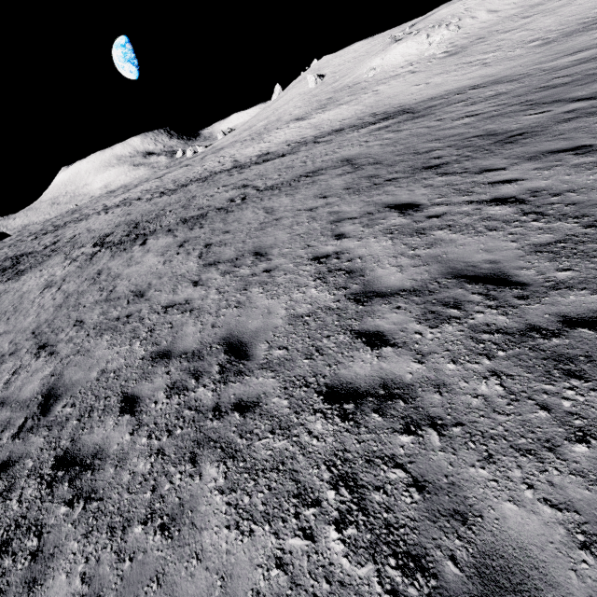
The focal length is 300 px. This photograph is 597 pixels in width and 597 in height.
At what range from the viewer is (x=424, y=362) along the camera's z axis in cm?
359

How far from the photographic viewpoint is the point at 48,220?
7662cm

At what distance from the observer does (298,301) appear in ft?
19.1

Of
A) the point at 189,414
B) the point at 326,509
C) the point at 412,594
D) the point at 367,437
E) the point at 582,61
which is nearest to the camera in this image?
the point at 412,594

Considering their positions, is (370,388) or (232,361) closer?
(370,388)

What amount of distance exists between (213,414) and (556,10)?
48.8m

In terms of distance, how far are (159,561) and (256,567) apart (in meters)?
1.01

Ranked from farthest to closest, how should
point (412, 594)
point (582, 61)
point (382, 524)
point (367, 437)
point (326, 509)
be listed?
point (582, 61)
point (367, 437)
point (326, 509)
point (382, 524)
point (412, 594)

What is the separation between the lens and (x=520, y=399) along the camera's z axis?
2.84 meters

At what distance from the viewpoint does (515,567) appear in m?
1.95

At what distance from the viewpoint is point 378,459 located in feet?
9.26

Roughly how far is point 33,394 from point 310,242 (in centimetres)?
720

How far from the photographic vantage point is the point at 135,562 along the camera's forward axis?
2.81m

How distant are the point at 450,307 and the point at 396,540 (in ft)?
9.74

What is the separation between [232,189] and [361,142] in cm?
868

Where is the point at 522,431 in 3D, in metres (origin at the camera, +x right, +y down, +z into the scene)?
(1.96, 1.16, 2.60)

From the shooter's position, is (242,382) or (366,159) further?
(366,159)

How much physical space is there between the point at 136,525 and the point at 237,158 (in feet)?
131

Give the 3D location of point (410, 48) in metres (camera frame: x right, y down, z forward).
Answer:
(15.24, -33.96, 40.47)

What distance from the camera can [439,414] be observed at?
9.78ft

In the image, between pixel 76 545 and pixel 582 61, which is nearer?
pixel 76 545

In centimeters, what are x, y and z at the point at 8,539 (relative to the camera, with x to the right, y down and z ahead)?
(-342, 284, 352)

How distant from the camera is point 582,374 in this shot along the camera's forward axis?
9.28 feet
